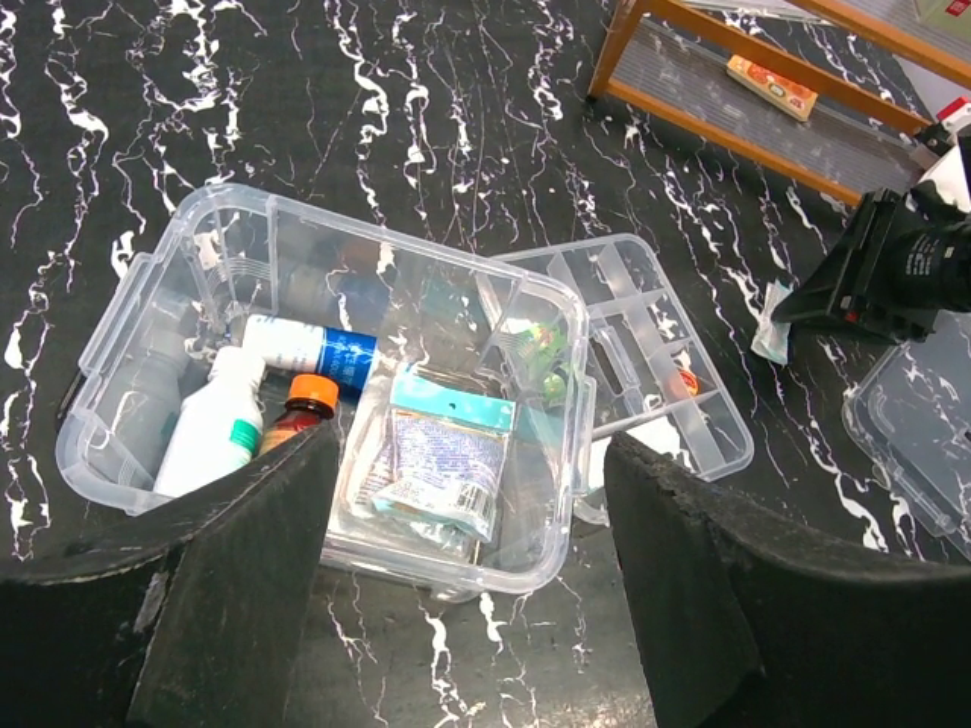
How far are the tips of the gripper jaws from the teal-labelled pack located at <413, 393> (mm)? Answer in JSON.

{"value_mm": 230}

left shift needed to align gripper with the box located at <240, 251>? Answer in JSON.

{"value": true}

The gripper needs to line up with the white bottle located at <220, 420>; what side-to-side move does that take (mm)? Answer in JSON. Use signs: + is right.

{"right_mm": -138}

